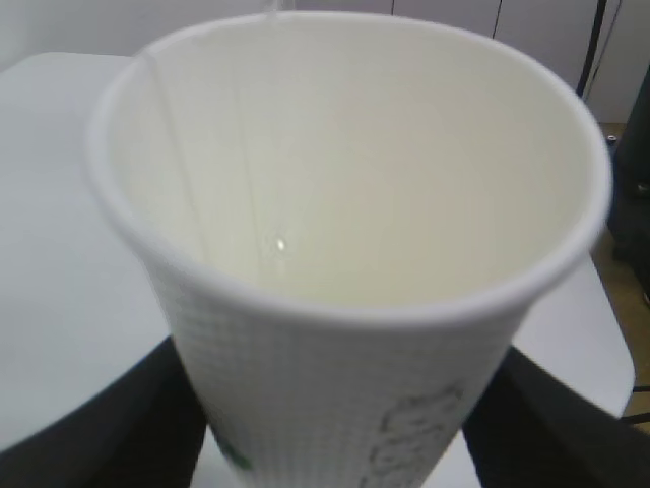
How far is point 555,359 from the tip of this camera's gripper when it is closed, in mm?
219

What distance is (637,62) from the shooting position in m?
1.441

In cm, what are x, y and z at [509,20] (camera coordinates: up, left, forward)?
(53.1, -47.3, 129.6)

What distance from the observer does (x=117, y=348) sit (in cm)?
29.3

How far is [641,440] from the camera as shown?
71mm

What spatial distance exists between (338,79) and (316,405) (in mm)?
72

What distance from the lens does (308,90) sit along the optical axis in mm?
112

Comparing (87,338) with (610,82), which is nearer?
(87,338)

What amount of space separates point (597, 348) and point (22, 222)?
1.332 ft

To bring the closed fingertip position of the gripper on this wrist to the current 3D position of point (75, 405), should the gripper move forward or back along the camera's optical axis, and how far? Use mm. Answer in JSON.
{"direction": "forward", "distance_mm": 143}

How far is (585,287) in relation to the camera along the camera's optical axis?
337 mm

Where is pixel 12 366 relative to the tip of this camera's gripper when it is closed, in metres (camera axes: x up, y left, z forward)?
(-0.046, 0.176, 0.160)

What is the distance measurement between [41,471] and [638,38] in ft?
5.640

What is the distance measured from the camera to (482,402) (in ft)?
0.324

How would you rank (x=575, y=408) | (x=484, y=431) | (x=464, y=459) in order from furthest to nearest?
1. (x=464, y=459)
2. (x=484, y=431)
3. (x=575, y=408)

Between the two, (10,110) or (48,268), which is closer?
(48,268)

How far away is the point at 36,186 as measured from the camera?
42.1 centimetres

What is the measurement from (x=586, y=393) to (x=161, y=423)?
0.256 m

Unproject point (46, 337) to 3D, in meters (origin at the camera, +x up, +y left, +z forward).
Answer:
(-0.065, 0.165, 0.298)

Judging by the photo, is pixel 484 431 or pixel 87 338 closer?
pixel 484 431

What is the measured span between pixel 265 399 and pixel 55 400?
246 mm

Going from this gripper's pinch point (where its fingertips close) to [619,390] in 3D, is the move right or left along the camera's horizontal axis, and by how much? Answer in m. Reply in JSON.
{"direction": "right", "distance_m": 0.158}

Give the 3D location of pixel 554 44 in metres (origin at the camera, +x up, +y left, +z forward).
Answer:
(0.492, -0.614, 1.355)

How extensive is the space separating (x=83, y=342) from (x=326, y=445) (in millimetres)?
264

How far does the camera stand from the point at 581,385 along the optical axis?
0.908 ft

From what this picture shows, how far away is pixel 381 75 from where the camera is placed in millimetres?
109

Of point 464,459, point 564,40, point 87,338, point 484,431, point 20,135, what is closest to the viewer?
point 484,431
